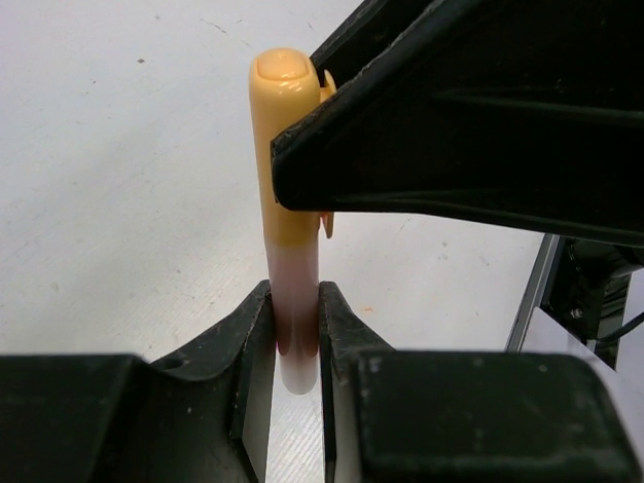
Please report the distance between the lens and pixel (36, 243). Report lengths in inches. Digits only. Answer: 11.9
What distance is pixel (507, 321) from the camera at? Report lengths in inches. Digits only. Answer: 16.9
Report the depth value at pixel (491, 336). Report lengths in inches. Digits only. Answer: 16.3
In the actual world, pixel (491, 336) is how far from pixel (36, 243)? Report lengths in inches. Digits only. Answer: 16.5
